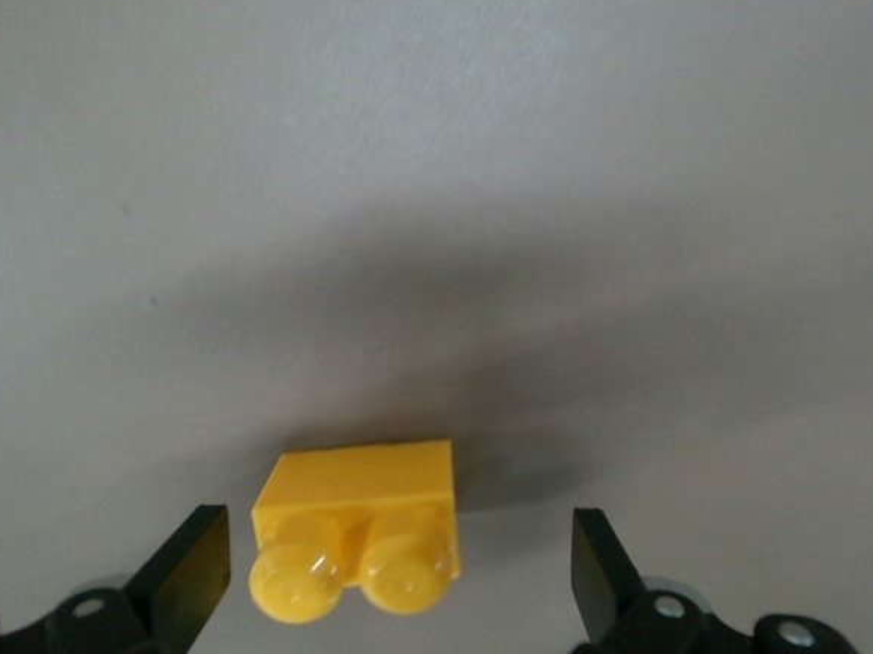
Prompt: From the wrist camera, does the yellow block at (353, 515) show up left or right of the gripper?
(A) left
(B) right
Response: (A)

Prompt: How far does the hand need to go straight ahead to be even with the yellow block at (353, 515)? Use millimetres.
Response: 12 mm.

